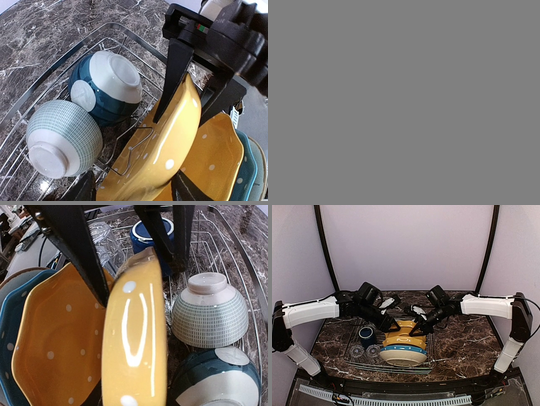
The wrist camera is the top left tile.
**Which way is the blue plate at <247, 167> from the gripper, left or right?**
Pretty sure it's right.

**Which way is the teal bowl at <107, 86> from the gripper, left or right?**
Pretty sure it's left.

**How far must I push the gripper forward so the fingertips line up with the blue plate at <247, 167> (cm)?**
1.3 cm.

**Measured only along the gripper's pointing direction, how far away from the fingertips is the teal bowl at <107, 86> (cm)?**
I'd say 9.3 cm.

